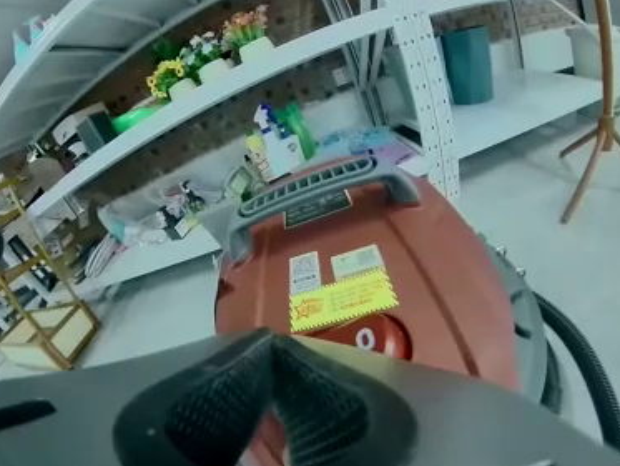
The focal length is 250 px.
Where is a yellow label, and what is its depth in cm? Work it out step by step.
Position in the image: (359, 295)
Opposite edges: (290, 315), (391, 286)
Apparent size = sqrt((391 - 290)^2 + (315 - 286)^2) = 105 px
Actual size: about 6.2 cm
Distance from the camera = focal length * actual size / apparent size = 250 * 6.2 / 105 = 14.8 cm
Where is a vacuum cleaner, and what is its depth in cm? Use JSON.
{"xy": [359, 222], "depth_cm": 18.4}
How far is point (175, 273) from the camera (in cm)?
110.3
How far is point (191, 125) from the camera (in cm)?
129.7
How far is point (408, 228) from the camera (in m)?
0.159
